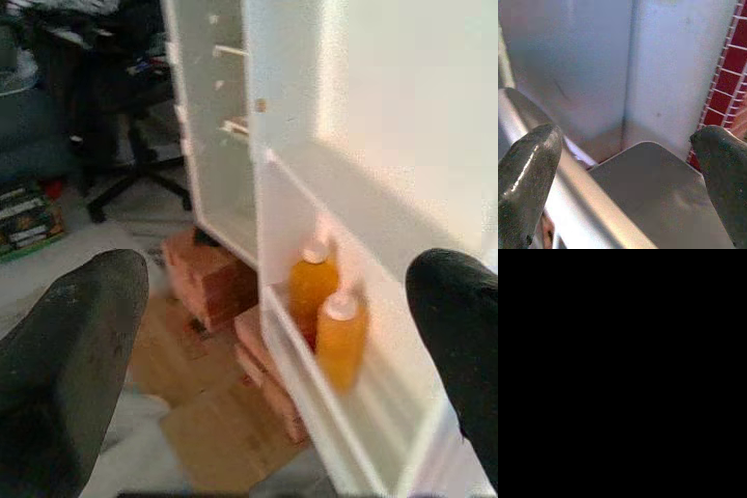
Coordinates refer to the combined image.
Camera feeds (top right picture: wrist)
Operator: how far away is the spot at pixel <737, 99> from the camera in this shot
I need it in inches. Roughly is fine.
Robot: Depth: 19in.
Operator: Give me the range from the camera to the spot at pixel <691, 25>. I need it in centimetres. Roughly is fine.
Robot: Looks like 54cm.
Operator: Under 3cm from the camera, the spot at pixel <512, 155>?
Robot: No
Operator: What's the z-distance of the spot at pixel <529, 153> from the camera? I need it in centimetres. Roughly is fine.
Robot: 7cm.
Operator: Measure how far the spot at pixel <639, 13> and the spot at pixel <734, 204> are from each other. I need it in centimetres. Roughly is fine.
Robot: Estimated: 70cm.
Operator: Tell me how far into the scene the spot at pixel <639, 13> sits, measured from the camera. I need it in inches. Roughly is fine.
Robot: I'd estimate 26in.
